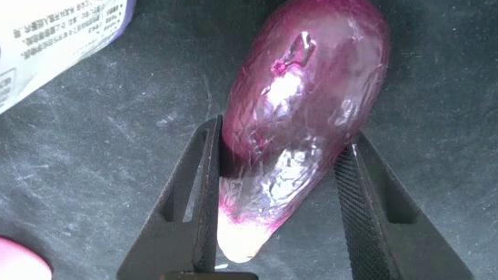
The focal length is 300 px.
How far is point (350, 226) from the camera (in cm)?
9.9
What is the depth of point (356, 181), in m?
0.094
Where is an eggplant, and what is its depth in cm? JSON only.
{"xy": [307, 84], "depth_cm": 8.3}
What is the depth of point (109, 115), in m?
0.146
